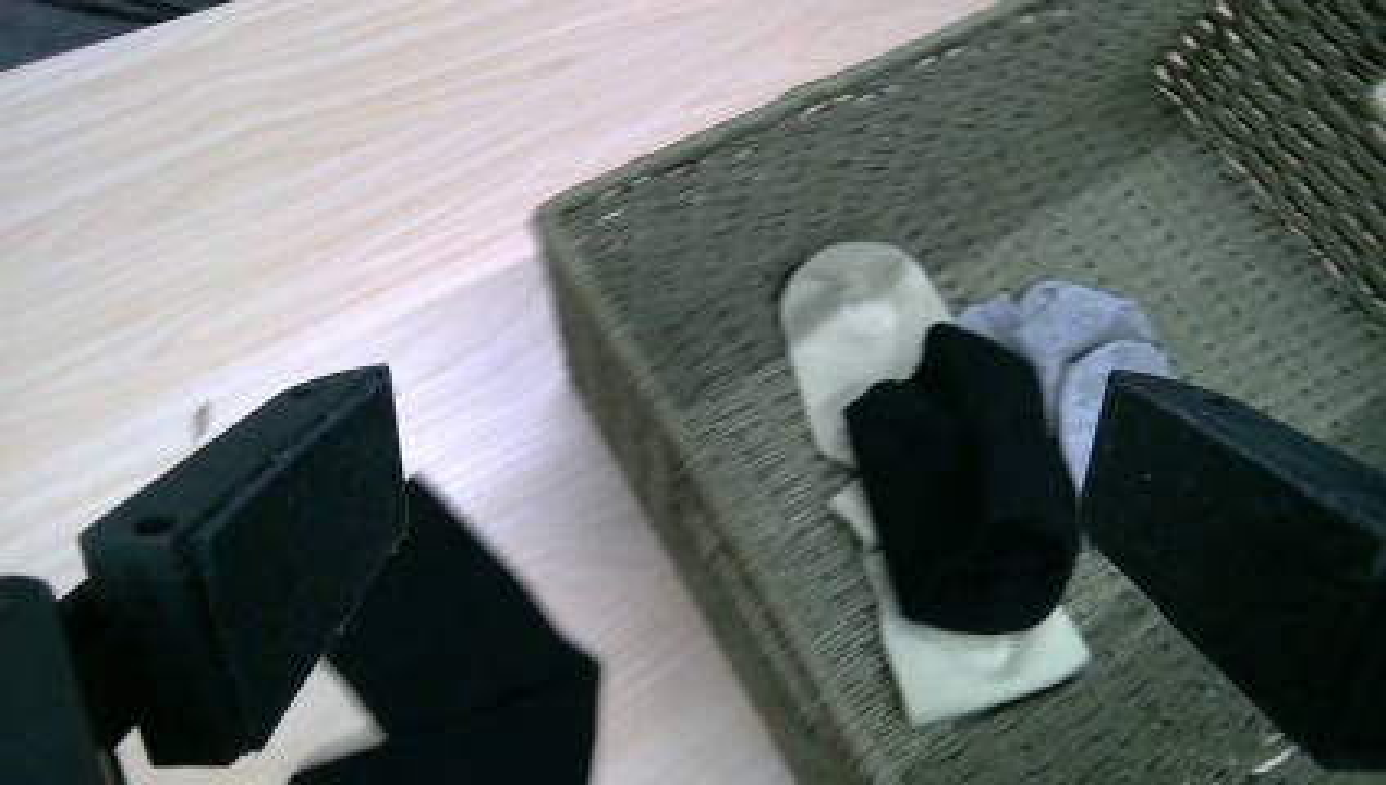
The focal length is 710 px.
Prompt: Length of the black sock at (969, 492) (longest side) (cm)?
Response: From one end to the other, the black sock at (969, 492) is roughly 11.7 cm.

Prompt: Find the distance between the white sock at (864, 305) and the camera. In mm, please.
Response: The z-distance from the camera to the white sock at (864, 305) is 332 mm.

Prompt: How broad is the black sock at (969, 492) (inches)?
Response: Edge to edge, the black sock at (969, 492) spans 2.7 in.

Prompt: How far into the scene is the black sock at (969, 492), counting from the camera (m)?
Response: Seen from the camera, the black sock at (969, 492) lies at a depth of 0.255 m.

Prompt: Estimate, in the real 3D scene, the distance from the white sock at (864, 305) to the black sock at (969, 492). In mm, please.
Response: The distance separating the white sock at (864, 305) and the black sock at (969, 492) is roughly 110 mm.

